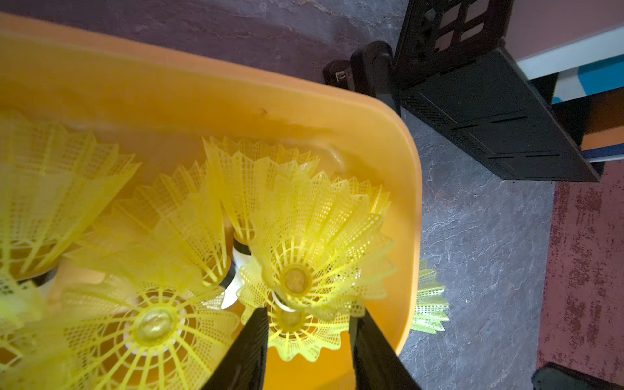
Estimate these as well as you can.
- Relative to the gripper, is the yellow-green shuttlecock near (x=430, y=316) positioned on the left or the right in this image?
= right
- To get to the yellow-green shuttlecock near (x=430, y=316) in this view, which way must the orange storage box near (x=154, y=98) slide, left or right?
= right
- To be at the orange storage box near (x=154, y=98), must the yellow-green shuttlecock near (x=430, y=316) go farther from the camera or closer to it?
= closer
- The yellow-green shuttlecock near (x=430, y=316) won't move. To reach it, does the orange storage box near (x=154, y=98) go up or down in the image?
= down
